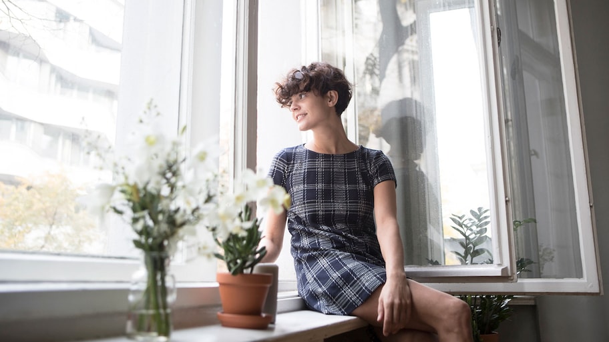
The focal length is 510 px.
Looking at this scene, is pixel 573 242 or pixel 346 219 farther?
pixel 573 242

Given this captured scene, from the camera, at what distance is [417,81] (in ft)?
7.48

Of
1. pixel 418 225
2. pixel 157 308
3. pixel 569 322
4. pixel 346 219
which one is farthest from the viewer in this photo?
pixel 569 322

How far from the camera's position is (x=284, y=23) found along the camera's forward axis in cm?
253

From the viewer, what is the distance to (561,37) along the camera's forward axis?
2.30 metres

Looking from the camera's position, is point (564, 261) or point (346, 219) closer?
point (346, 219)

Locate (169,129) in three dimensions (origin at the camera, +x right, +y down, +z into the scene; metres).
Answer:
(-0.41, -0.12, 1.54)

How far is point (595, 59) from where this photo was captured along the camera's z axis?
9.89 feet

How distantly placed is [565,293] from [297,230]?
3.74 feet

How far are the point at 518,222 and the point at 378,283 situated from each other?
3.59 feet

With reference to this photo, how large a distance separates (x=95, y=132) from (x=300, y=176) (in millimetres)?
715

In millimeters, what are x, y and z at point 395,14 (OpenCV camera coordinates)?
(426, -734, 2383)

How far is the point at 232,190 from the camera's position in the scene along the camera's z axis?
67.6 inches

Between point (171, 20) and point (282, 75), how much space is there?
70cm

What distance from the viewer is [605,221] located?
282cm

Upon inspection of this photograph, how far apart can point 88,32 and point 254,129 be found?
652mm

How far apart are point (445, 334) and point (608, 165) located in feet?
6.43

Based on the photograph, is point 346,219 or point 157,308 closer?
point 157,308

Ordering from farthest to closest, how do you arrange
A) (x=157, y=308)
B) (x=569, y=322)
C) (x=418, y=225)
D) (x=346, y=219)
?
(x=569, y=322)
(x=418, y=225)
(x=346, y=219)
(x=157, y=308)

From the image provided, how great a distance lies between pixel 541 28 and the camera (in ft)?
8.37

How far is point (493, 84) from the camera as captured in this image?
205cm

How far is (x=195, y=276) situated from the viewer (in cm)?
150

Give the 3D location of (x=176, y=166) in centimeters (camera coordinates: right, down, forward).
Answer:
(-23, -1, 92)
